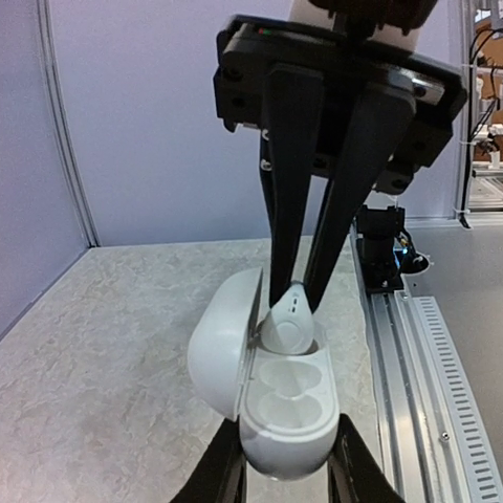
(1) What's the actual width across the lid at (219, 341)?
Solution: Side to side, the width of the lid at (219, 341) is about 0.5 inches.
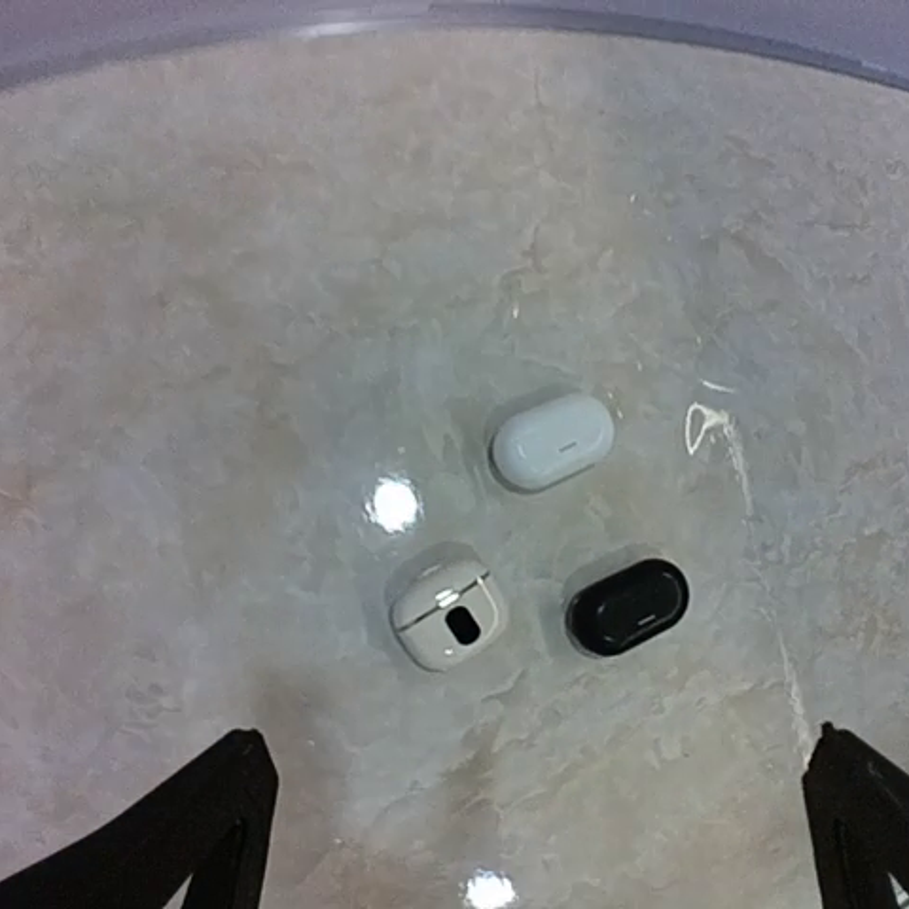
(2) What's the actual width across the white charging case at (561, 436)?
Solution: Side to side, the width of the white charging case at (561, 436) is about 1.5 inches.
